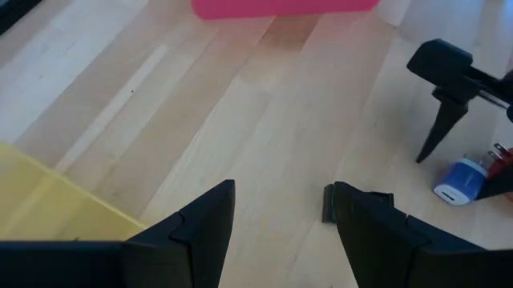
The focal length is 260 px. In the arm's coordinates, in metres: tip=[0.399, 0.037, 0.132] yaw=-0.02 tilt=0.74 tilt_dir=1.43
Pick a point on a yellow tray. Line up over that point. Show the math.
Yellow tray: pixel (50, 211)
Spot straight below the gripper: (254, 223)
Gap right in the picture: about -0.178 m
Gap up in the picture: about 0.008 m
Picture right, in the arm's axes = (cos(yaw), sin(yaw)) = (cos(-0.02), sin(-0.02)) = (1.000, -0.020)
Picture up, in the arm's axes = (-sin(yaw), cos(yaw)) = (0.020, 1.000)
Move = gap right * picture right + gap up * picture up = -0.178 * (1.000, -0.020) + 0.008 * (0.020, 1.000) = (-0.178, 0.012) m
New position = tip + move = (0.399, 0.037) + (-0.178, 0.012) = (0.221, 0.049) m
Distance to move = sqrt((-0.178)^2 + 0.012^2) = 0.178 m
Lined up to begin with (within 0.02 m)? 0.178 >= 0.02, so no
